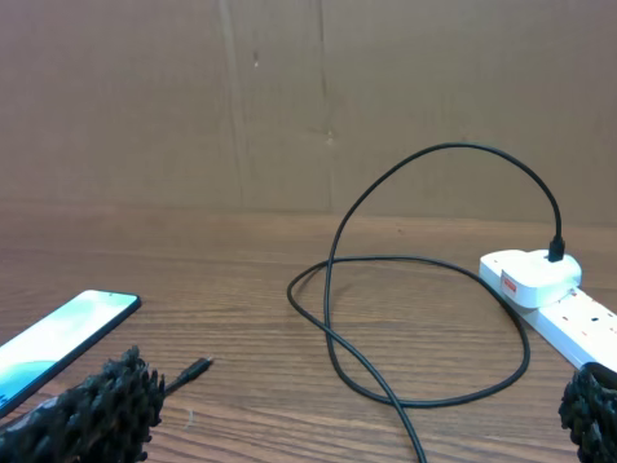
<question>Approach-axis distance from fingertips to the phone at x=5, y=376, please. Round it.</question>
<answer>19 centimeters</answer>
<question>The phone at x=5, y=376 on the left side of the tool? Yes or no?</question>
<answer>yes</answer>
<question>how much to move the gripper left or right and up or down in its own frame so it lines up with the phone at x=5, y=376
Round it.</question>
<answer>31 centimeters to the left, 18 centimeters down</answer>
